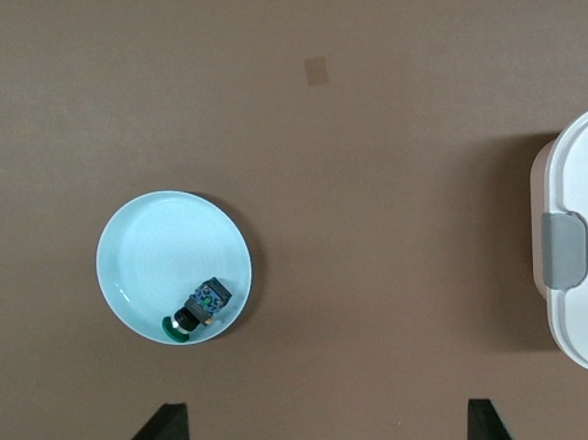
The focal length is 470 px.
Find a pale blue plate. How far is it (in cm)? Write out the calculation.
Position in the image: (168, 241)
Opposite edges: (96, 268), (250, 268)
Size in pixels = 250 - 96 = 154 px
True size: about 18.7 cm
Distance from the camera = focal length * true size / size in pixels = 470 * 18.7 / 154 = 57.1 cm
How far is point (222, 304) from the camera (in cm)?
55.0
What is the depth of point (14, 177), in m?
0.57
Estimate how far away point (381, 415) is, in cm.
59.1
